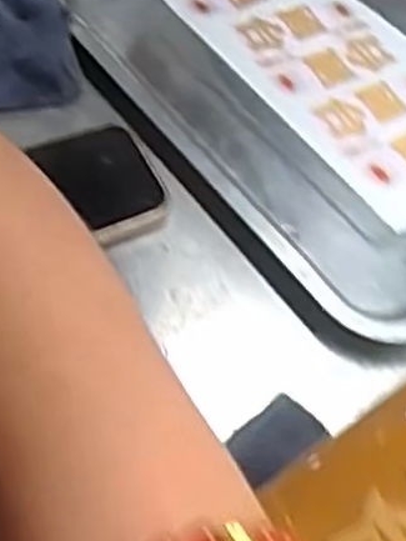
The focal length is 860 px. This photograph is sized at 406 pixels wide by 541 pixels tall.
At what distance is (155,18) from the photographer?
58.9 centimetres

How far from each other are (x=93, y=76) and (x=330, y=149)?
15.5cm

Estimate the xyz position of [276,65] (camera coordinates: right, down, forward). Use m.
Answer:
(0.050, -0.138, 0.569)

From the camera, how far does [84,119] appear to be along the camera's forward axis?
52.7 centimetres

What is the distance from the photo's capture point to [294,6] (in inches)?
23.79

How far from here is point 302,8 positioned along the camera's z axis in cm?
60.1

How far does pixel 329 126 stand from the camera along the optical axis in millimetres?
541

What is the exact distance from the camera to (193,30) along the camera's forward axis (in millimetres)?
580

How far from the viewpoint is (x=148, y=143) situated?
51.0 cm

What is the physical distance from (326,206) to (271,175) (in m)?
0.039

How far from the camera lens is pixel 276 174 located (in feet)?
1.712

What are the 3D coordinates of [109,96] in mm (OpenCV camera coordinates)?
(-58, -108, 528)

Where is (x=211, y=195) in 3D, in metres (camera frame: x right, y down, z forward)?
(0.005, -0.043, 0.484)

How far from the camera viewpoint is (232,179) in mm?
502

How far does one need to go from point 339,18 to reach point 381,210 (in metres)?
0.169

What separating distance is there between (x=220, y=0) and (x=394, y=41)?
126mm
